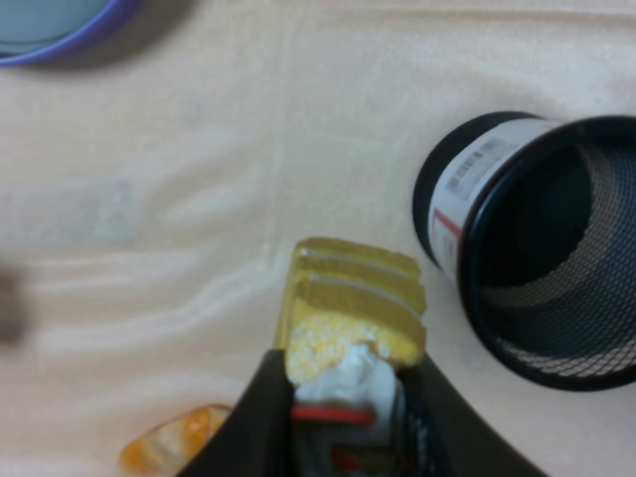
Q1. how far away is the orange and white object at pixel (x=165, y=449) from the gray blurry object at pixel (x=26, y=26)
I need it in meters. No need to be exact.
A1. Looks like 0.20 metres.

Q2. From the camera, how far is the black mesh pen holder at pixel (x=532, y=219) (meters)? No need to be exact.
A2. Around 0.28 metres.

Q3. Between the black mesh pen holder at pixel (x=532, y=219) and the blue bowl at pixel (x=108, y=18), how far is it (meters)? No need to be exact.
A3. Somewhere around 0.20 metres.

